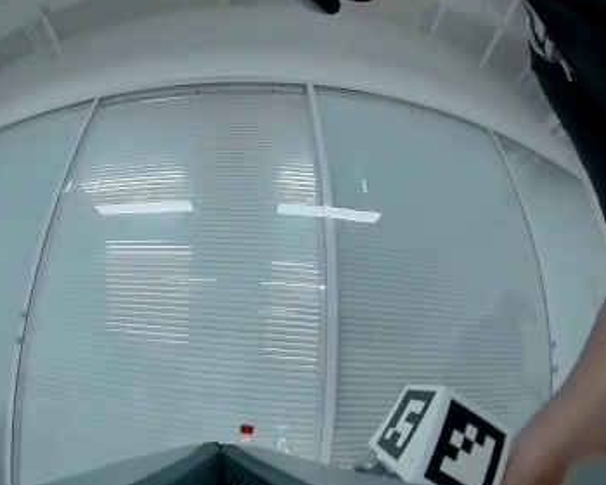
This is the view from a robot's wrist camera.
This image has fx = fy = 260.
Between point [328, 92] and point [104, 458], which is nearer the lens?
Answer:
It looks like point [104, 458] is nearer.
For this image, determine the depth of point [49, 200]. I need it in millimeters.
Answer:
I'd say 834 millimeters.
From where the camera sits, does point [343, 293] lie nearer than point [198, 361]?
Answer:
No.
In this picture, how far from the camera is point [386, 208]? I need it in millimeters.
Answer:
I'd say 1111 millimeters.
